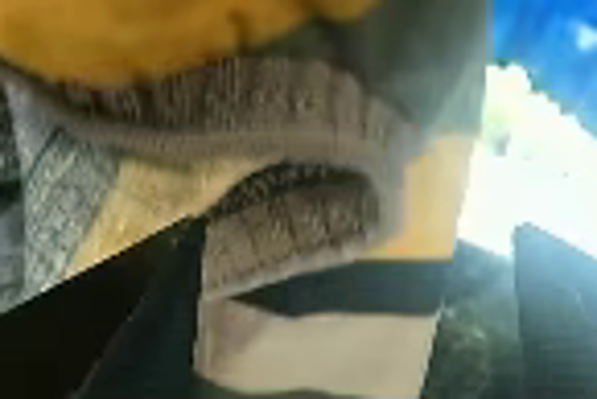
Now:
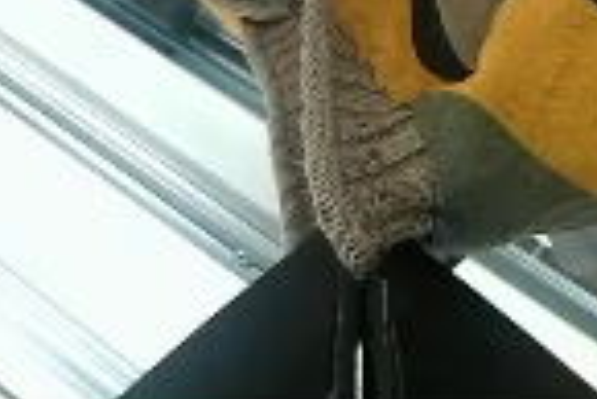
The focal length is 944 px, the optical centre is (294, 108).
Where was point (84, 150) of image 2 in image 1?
out of view
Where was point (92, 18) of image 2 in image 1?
out of view
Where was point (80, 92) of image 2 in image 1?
out of view
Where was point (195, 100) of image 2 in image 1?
out of view
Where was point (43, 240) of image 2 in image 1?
out of view
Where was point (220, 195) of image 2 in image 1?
out of view
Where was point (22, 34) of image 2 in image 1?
out of view
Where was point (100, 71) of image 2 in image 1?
out of view
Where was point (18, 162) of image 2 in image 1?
out of view
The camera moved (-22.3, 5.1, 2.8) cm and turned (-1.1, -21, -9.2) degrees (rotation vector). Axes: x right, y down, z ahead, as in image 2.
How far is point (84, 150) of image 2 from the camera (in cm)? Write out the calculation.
Same point in image 1: out of view, so can't triangulate
Estimated depth ≈ 44.0 cm
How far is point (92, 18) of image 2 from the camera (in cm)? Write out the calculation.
Same point in image 1: out of view, so can't triangulate
Estimated depth ≈ 40.9 cm
